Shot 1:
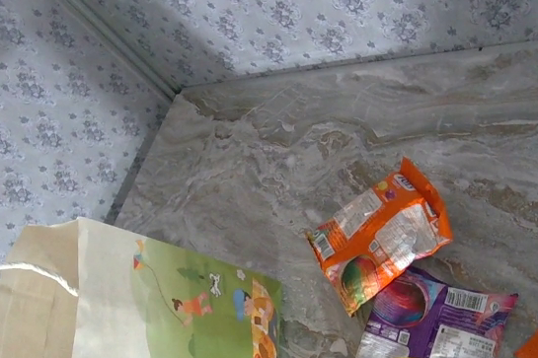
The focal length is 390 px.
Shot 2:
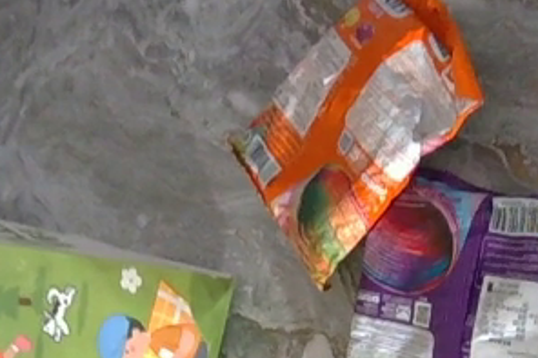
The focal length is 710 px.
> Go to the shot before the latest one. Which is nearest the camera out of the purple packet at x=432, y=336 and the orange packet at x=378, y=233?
purple packet
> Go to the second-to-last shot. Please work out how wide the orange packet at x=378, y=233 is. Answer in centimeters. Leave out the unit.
15.4
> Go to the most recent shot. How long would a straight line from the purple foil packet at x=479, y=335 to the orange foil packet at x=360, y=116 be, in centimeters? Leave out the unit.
12.8
